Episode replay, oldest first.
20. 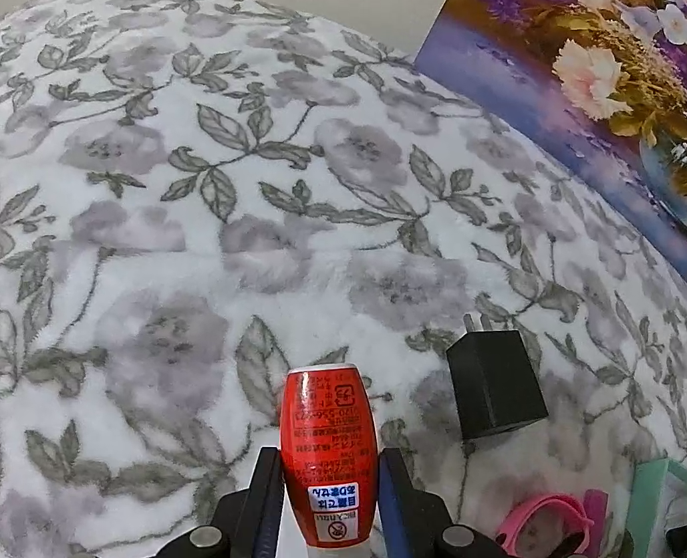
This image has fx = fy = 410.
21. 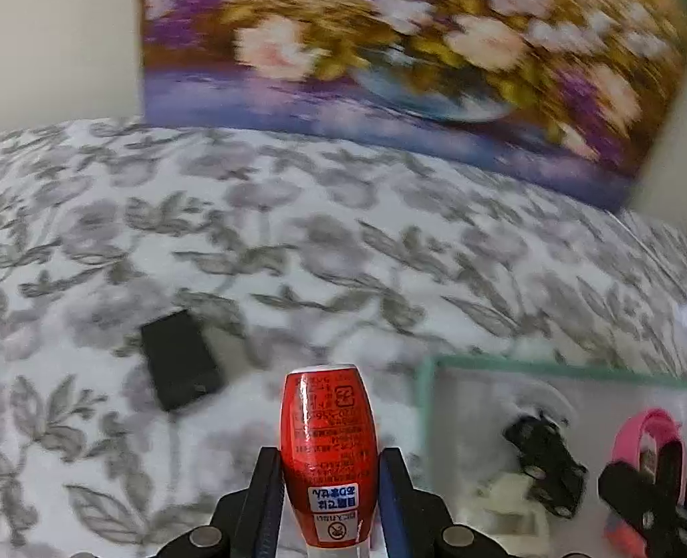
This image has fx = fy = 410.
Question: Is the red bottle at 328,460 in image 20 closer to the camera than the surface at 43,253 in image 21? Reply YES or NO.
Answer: YES.

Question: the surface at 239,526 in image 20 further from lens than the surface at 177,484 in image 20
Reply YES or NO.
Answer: NO.

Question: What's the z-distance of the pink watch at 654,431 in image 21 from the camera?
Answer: 15.2 centimetres.

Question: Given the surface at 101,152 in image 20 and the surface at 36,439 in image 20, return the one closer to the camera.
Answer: The surface at 36,439 in image 20.

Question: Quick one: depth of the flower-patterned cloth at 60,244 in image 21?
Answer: 29.7 centimetres.

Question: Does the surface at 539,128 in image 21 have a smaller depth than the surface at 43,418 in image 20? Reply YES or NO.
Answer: NO.

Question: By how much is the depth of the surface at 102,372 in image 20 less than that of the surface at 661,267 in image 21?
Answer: 25.2 centimetres.

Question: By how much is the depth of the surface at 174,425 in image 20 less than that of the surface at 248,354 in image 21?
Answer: 9.8 centimetres.

